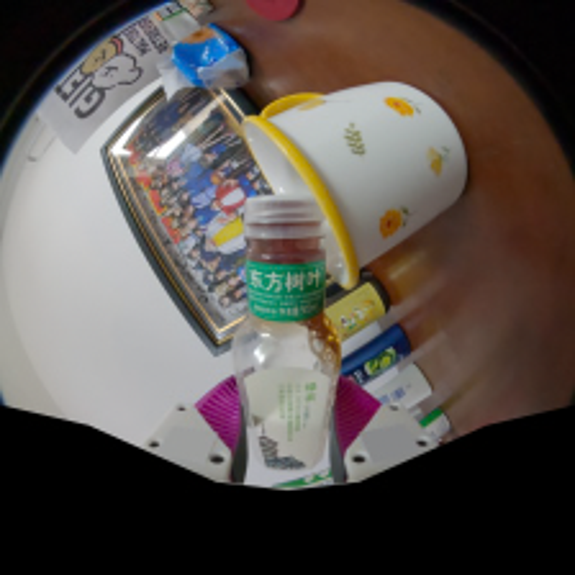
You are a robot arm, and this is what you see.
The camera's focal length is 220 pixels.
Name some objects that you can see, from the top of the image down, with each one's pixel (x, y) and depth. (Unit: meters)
white bucket: [381, 163]; 0.064 m
framed group photo: [180, 168]; 0.350 m
blue plastic package: [383, 352]; 0.333 m

